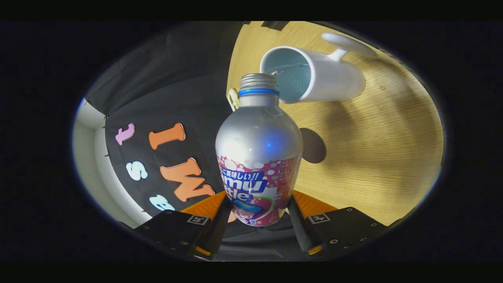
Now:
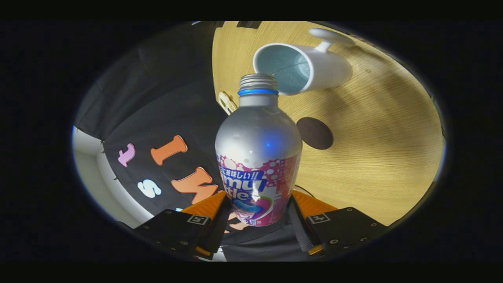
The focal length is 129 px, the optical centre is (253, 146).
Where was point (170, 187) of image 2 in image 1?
[157, 172]
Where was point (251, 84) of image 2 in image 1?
moved
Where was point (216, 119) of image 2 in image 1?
[221, 114]
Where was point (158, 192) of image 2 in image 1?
[144, 175]
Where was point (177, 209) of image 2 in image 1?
[161, 194]
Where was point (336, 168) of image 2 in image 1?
[323, 183]
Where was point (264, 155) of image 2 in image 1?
moved
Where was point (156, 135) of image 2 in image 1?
[159, 120]
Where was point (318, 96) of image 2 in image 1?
[322, 108]
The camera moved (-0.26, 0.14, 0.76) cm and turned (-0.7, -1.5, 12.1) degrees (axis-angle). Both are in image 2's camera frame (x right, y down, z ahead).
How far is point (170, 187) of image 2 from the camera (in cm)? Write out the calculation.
Match in image 1: (157, 172)
Lens distortion: too large to triangulate
Depth by eye ≈ 56.9 cm
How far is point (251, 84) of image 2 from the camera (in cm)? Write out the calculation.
Match in image 1: it moved, so can't triangulate
Depth by eye ≈ 8.0 cm
